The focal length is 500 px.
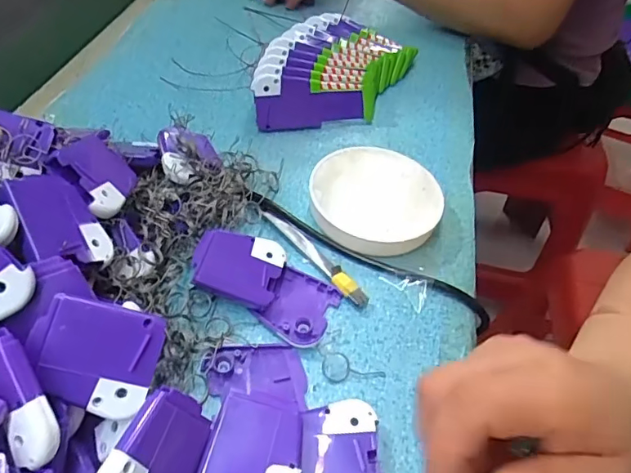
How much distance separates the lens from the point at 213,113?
487mm

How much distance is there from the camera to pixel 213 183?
386 millimetres

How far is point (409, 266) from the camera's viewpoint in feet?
1.261

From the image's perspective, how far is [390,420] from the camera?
320 millimetres

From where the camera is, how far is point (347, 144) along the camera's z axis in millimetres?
481

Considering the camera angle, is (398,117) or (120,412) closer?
(120,412)

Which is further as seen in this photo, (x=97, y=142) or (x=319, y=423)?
(x=97, y=142)

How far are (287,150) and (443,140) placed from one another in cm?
16.0

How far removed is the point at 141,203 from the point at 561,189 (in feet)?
2.606

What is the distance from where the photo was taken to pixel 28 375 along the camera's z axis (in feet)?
0.751

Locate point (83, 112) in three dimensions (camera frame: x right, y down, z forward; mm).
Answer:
(-225, -121, 474)

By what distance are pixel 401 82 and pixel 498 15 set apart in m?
0.188

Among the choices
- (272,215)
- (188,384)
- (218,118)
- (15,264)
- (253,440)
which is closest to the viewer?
(15,264)

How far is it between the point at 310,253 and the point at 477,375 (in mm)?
198

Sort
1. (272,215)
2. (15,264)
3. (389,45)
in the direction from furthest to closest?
(389,45) > (272,215) > (15,264)

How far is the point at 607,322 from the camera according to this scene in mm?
293

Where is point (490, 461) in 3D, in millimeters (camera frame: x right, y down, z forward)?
(67, 86, 203)

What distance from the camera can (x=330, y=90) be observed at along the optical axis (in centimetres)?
48.1

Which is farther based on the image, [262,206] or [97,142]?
[262,206]

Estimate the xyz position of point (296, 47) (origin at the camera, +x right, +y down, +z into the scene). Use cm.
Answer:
(-2.0, -19.8, 51.1)

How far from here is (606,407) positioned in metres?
0.206

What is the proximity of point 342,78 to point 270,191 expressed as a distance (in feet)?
0.507

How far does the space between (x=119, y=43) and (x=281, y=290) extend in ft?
1.258
